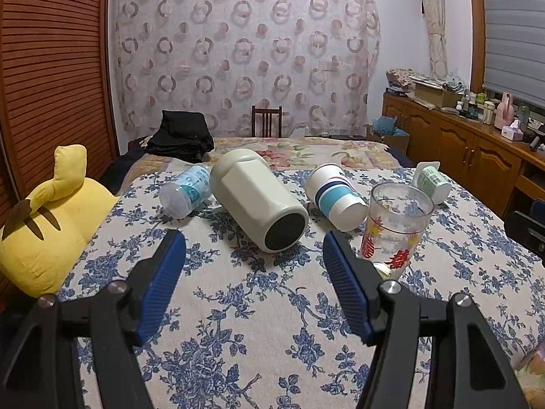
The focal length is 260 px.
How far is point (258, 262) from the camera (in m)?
0.284
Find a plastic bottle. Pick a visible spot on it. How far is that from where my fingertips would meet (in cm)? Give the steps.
Where the fingertips would meet: pixel (255, 235), depth: about 13.1 cm
Plastic bottle: pixel (186, 193), depth: about 34.2 cm
Ahead = object depth - fingertip depth = 34.2 - 13.1 = 21.1 cm
Right of the fingertips: about -9.2 cm
Down from the fingertips: about 0.1 cm
Total distance = sqrt(ahead^2 + right^2 + down^2) = sqrt(21.1^2 + (-9.2)^2 + 0.1^2) = 23.0 cm
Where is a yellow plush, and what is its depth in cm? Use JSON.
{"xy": [44, 224], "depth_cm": 43.7}
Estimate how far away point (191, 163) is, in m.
1.183
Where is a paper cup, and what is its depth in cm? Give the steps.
Position in the image: (337, 196)
Opposite edges: (319, 211), (351, 185)
Size in the image = sqrt((351 - 319)^2 + (211 - 185)^2) = 41 px
True size: about 5.6 cm
Distance from the camera = focal length * true size / size in the image = 260 * 5.6 / 41 = 35.5 cm
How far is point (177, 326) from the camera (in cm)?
19.8
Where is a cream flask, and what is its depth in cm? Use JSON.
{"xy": [257, 199], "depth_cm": 28.7}
